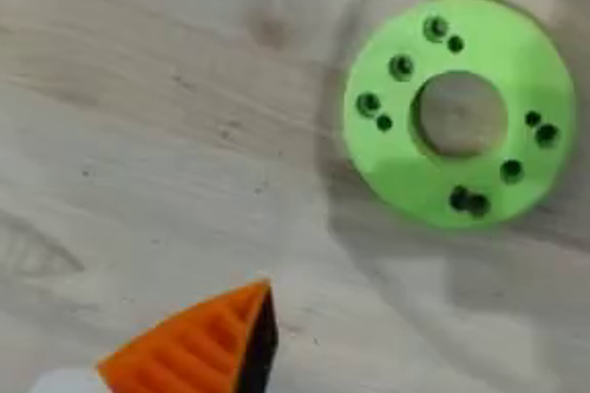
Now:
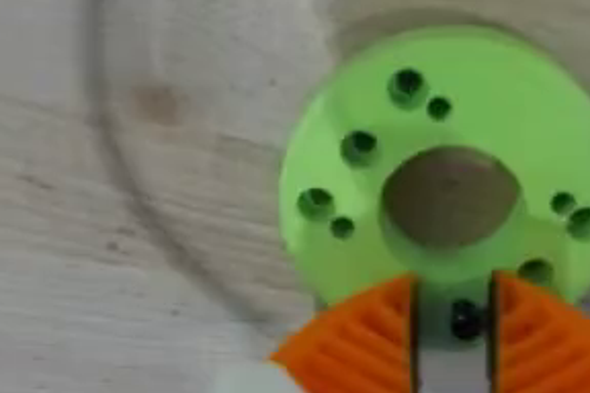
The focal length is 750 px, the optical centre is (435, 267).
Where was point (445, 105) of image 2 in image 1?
[460, 42]
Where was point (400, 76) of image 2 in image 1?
[432, 19]
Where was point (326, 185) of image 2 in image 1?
[376, 90]
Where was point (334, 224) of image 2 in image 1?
[379, 119]
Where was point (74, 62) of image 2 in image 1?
[224, 1]
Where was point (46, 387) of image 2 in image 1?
[157, 242]
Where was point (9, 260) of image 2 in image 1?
[152, 139]
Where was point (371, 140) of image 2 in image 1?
[409, 62]
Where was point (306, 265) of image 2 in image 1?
[356, 146]
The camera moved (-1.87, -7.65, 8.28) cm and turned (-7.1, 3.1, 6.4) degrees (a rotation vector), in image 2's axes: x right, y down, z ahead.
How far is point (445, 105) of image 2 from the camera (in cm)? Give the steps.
Same point in image 1: (460, 42)
Lens distortion: small
Without the rotation = (460, 42) rotated by (7.1, -3.1, -6.4) degrees = (388, -63)
Shift in y = -63 − 105 = -168 px
Pixels from centre = -63 − 267 = -330 px
Depth = (focal length × move down − pixels from centre × move ahead) / shift = (750 × (-7.65) − (-330) × 8.28) / (-168) = (-5737.5 − (-2732.4)) / (-168) = -3005.1 / (-168) = 17.9 cm
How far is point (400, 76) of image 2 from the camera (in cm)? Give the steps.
Same point in image 1: (432, 19)
Lens distortion: small
Without the rotation = (432, 19) rotated by (7.1, -3.1, -6.4) degrees = (356, -85)
Shift in y = -85 − 76 = -161 px
Pixels from centre = -85 − 267 = -352 px
Depth = (focal length × move down − pixels from centre × move ahead) / shift = (750 × (-7.65) − (-352) × 8.28) / (-161) = (-5737.5 − (-2914.56)) / (-161) = -2822.94 / (-161) = 17.5 cm
